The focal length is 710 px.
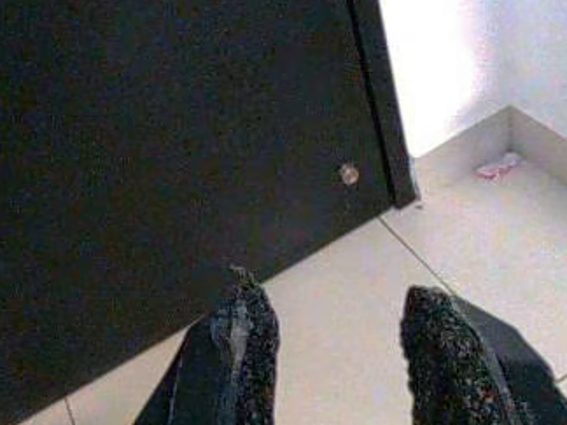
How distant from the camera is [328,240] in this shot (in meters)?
1.132

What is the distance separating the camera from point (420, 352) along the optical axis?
0.103 metres

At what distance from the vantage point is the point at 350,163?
106.0 cm

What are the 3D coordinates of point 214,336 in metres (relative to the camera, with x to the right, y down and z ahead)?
(-0.009, 0.016, 0.090)

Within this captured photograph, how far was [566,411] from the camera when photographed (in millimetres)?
79

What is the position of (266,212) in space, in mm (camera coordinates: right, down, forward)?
(-22, -3, 1043)

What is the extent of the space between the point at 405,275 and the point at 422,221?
0.112 metres

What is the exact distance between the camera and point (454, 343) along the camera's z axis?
0.090 m

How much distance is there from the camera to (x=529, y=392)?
0.266ft

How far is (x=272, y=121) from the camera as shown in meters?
0.961

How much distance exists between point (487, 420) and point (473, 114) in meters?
1.081

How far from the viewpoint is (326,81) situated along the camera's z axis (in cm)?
96.1

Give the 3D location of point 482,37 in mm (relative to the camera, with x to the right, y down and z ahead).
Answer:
(292, -258, 1034)

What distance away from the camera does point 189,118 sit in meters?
0.904
